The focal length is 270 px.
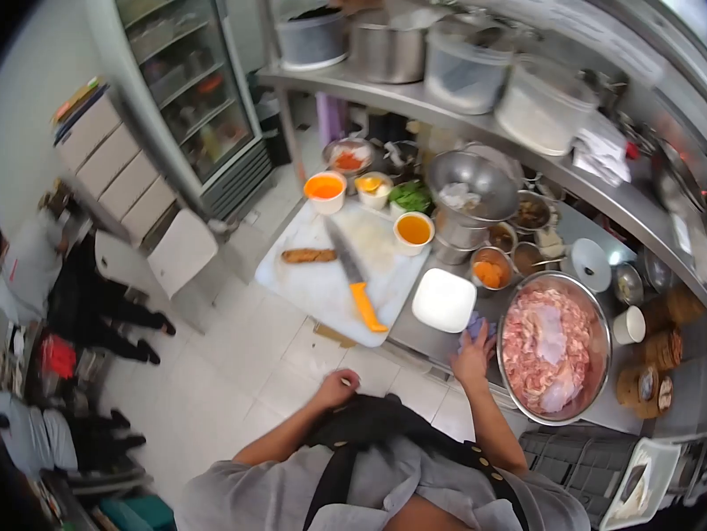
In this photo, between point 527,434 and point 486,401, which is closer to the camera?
point 486,401

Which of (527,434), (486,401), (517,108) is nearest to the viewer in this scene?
(517,108)

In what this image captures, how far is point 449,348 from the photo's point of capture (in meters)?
0.618

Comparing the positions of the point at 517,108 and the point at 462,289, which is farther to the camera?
the point at 462,289

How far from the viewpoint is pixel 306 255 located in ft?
2.277

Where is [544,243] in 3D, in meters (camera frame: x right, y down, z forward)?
(0.549, -0.062, 0.648)

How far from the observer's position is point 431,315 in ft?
2.050

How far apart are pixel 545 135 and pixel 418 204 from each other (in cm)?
46.0

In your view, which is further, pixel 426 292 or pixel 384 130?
pixel 384 130

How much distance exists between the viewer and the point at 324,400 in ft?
1.619

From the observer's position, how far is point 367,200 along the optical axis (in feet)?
2.508

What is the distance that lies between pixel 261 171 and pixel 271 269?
3.886ft

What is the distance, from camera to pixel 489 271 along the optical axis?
71.0cm

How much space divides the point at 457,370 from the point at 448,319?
0.142m

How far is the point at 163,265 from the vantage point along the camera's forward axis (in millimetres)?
1174

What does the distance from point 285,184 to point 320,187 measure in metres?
1.355

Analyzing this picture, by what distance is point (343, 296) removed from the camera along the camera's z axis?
2.176ft

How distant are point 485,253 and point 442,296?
178 mm

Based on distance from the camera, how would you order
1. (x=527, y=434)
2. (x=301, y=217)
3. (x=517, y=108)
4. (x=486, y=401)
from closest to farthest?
(x=517, y=108) → (x=486, y=401) → (x=301, y=217) → (x=527, y=434)

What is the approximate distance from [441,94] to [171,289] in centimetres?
142.9

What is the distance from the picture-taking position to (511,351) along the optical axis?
540 mm

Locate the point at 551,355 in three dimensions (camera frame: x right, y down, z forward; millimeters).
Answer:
(492, 234, 529)

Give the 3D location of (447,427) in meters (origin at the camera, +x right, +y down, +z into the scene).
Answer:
(0.484, 0.876, 1.219)
